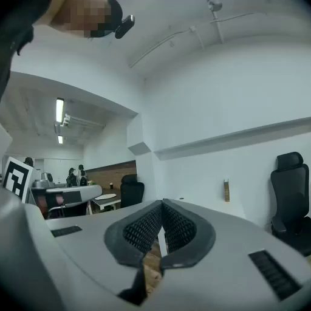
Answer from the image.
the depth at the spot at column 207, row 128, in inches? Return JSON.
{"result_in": 35.8}

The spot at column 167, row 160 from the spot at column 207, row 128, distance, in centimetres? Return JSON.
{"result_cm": 73.7}

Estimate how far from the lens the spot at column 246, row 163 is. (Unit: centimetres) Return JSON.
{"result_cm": 73.9}

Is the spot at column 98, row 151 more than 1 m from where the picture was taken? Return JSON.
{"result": true}

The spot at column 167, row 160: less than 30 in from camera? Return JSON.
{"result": false}

